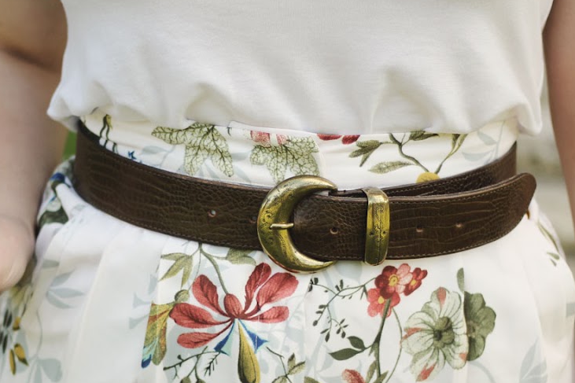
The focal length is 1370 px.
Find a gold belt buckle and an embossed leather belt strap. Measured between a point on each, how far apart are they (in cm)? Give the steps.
Gold belt buckle: at (283, 223), depth ≈ 92.9 cm
Embossed leather belt strap: at (315, 216), depth ≈ 92.7 cm
Offset across the image ≈ 2.2 cm
Depth offset = 92.9 - 92.7 = 0.2 cm
Total distance = sqrt(offset across the image^2 + depth offset^2) = sqrt(2.2^2 + 0.2^2) = 2.2 cm
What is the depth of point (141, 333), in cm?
96.3
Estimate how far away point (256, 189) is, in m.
0.933
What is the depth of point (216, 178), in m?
0.955
